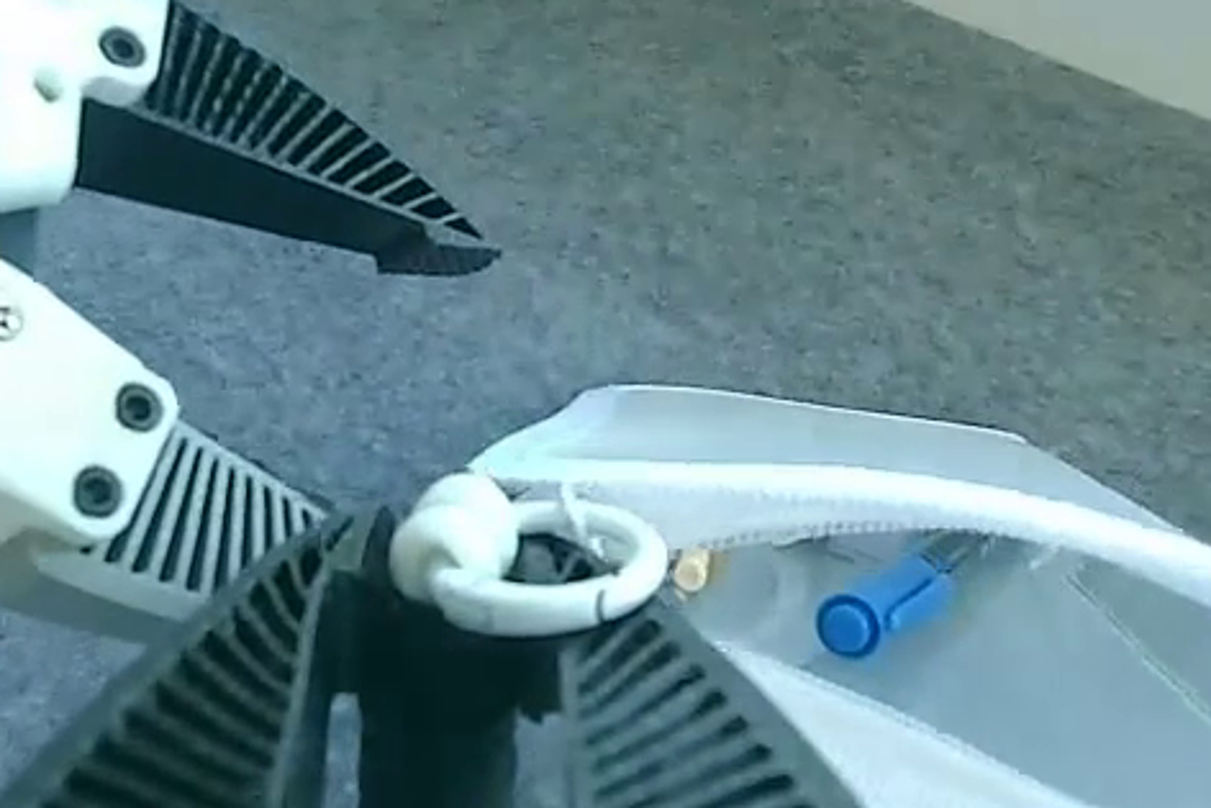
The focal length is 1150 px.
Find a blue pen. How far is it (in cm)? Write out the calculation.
Location: (886, 604)
Endpoints: (821, 643), (988, 542)
Size in the image = sqrt((988 - 821)^2 + (643 - 542)^2) = 195 px
True size ≈ 5.1 cm
Distance = focal length * true size / size in the image = 1150 * 5.1 / 195 = 30.1 cm
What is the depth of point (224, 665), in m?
0.099
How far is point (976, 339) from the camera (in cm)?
38.0
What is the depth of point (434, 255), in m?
0.202
